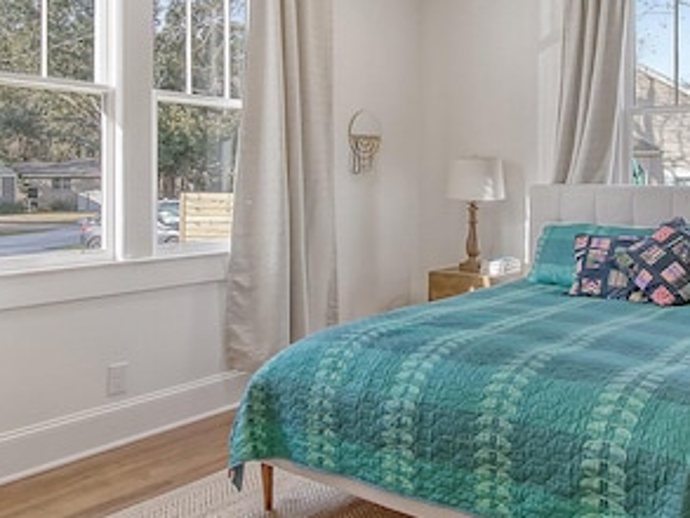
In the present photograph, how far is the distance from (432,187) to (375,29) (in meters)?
1.16

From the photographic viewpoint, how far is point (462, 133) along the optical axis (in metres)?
4.91

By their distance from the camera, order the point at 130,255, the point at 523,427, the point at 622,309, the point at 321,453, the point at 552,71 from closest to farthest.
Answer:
the point at 523,427
the point at 321,453
the point at 622,309
the point at 130,255
the point at 552,71

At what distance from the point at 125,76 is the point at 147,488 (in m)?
1.85

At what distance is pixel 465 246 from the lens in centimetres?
492

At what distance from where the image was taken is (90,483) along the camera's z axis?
3.14 m

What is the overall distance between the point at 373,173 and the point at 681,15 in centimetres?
211

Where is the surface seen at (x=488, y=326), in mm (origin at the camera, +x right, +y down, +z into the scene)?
(535, 242, 2674)

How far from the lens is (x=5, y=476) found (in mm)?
3181

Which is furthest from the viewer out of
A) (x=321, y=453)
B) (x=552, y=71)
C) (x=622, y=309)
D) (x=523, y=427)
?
(x=552, y=71)

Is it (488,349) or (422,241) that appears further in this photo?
(422,241)

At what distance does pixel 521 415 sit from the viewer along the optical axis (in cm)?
203

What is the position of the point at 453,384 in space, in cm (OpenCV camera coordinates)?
(33, 37, 220)

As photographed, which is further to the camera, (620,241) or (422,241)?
(422,241)

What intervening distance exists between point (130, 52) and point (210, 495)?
2.04 m

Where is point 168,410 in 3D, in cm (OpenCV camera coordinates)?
(-87, 75, 380)

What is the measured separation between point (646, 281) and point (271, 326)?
1954 mm

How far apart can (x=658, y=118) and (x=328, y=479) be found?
2.91 meters

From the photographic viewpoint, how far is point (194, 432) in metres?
3.74

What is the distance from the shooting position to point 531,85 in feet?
14.9

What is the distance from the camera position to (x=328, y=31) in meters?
4.27

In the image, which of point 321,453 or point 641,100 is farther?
point 641,100

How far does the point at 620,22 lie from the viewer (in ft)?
13.3
